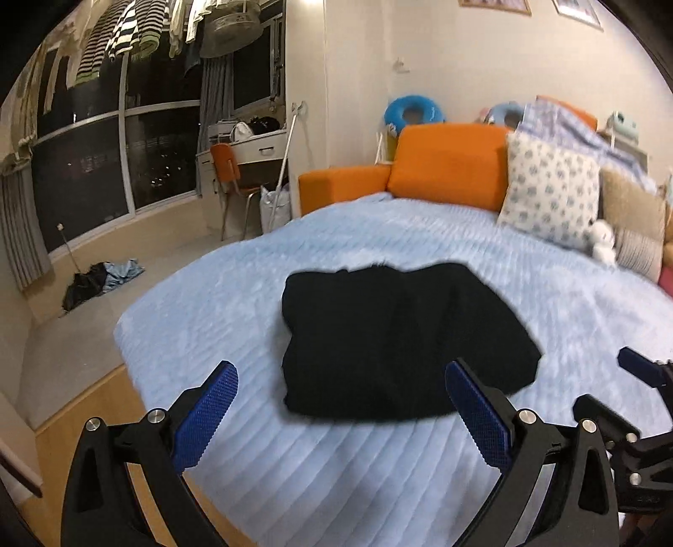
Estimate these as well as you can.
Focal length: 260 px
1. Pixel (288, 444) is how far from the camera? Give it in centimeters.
20.1 cm
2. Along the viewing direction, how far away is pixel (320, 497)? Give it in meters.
0.158 m
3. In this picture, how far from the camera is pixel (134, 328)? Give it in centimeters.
32.0 cm
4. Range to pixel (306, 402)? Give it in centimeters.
19.9 cm
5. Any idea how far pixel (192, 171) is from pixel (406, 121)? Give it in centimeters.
192.8 cm
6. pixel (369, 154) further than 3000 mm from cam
No
